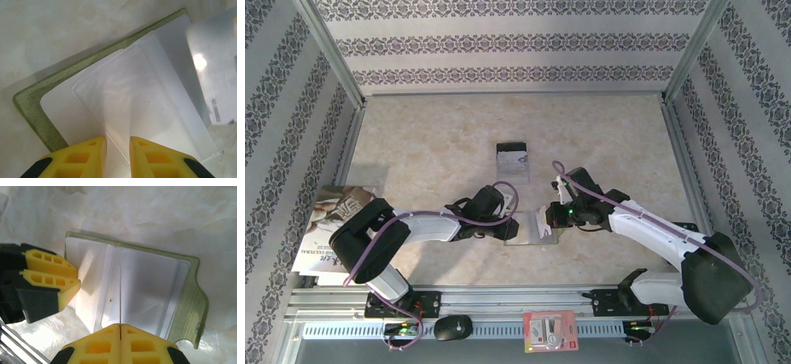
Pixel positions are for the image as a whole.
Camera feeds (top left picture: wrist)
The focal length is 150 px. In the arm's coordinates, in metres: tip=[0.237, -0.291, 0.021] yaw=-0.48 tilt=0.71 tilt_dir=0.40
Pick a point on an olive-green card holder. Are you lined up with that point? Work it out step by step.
Olive-green card holder: pixel (33, 108)
Spot straight below the gripper: (116, 142)
Offset right in the picture ~ -0.049 m
Offset up in the picture ~ 0.023 m
Picture right, in the arm's axes = (cos(yaw), sin(yaw)) = (cos(-0.48), sin(-0.48)) = (0.887, -0.462)
Picture up, in the arm's axes = (-sin(yaw), cos(yaw)) = (0.462, 0.887)
Move = offset right * picture right + offset up * picture up = -0.049 * (0.887, -0.462) + 0.023 * (0.462, 0.887) = (-0.033, 0.043) m
Target = tip + move = (0.237, -0.291) + (-0.033, 0.043) = (0.204, -0.248) m
Distance to move = sqrt((-0.033)**2 + 0.043**2) = 0.054 m
Lined up (within 0.02 m)? 0.054 >= 0.02, so no
